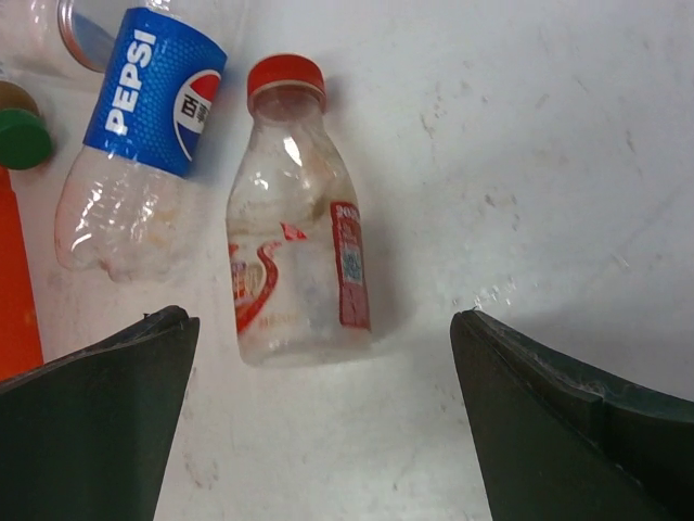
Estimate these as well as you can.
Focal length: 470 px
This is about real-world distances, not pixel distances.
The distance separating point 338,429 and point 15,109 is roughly thirty-one centimetres.
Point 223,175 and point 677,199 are twenty-three centimetres apart.
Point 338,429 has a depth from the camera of twenty-three centimetres.
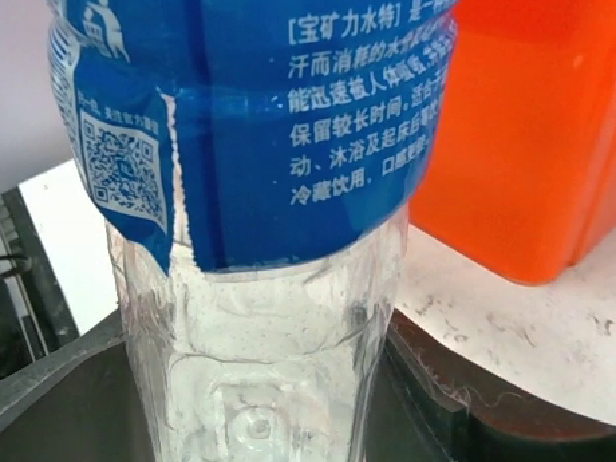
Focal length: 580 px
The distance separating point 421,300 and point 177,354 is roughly forty-two centimetres.
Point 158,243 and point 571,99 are thirty-three centimetres apart.
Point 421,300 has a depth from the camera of forty-nine centimetres.
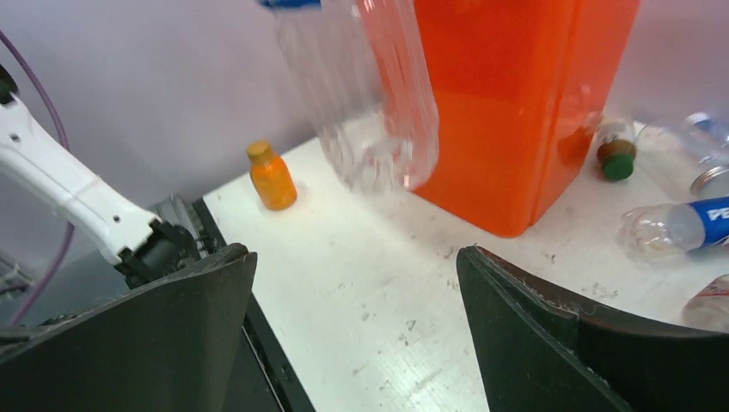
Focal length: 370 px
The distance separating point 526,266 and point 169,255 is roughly forty-five centimetres.
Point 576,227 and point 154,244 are fifty-six centimetres apart.
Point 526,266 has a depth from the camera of forty-nine centimetres.
